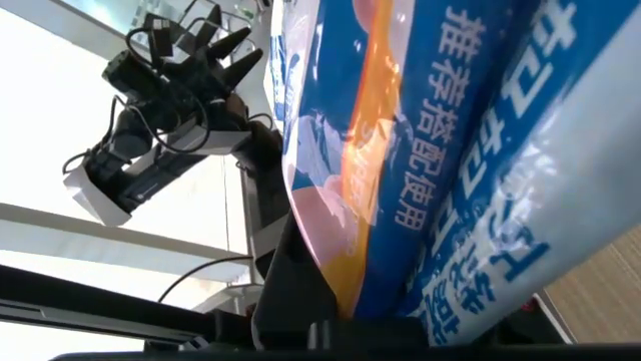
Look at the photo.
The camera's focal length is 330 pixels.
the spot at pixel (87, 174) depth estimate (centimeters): 53.7
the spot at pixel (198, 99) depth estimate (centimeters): 51.2
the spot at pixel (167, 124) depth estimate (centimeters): 51.2
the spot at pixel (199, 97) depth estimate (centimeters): 51.1
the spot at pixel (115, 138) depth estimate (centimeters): 50.9
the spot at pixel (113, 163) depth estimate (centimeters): 53.9
